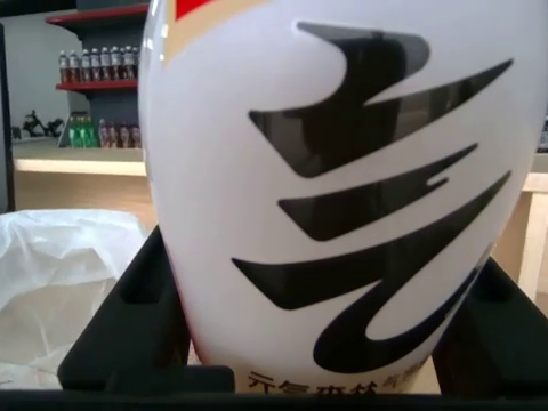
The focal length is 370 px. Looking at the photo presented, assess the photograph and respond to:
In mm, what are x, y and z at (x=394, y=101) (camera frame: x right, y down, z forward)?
(16, -14, 48)

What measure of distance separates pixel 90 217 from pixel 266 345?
39.9cm

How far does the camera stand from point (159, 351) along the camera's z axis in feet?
0.23

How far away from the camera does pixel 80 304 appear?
18.17 inches

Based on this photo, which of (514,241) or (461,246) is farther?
(514,241)

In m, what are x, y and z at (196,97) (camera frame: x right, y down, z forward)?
(-0.011, -0.015, 0.052)

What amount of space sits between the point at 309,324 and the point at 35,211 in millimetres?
451

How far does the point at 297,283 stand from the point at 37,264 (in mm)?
478

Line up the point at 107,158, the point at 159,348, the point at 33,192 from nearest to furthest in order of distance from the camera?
the point at 159,348 → the point at 107,158 → the point at 33,192

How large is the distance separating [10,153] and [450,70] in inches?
26.78

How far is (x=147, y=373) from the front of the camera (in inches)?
2.43

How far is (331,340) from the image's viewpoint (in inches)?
2.68

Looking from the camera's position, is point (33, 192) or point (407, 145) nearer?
point (407, 145)

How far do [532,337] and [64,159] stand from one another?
0.60m

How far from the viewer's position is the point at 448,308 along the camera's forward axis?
0.232ft

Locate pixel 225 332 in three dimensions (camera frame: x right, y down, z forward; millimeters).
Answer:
(-10, 25, 74)

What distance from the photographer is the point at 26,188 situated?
0.70m

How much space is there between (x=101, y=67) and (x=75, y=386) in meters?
2.13

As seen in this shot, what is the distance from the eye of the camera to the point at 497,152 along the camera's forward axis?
0.06m

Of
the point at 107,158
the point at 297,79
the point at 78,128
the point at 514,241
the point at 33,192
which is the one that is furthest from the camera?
the point at 78,128

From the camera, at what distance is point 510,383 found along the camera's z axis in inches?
2.45

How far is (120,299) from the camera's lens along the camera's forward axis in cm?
7.9

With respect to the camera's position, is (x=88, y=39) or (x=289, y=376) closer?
(x=289, y=376)
